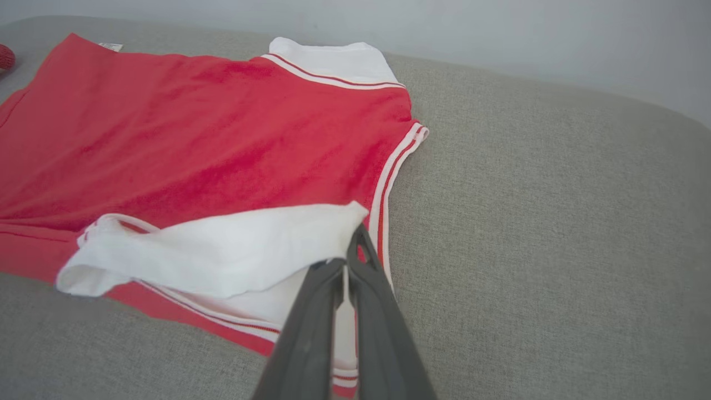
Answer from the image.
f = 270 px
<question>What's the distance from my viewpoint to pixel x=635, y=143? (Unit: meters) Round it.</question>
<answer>about 0.25 m</answer>
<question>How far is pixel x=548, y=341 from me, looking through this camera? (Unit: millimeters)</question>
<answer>about 166 mm</answer>
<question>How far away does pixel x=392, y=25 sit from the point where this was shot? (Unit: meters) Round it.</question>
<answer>about 0.42 m</answer>
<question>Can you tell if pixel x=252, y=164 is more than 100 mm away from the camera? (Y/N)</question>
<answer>Y</answer>
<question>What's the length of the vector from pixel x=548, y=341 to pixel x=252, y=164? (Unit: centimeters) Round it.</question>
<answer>about 24 cm</answer>
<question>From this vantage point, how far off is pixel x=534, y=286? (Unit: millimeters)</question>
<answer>about 180 mm</answer>
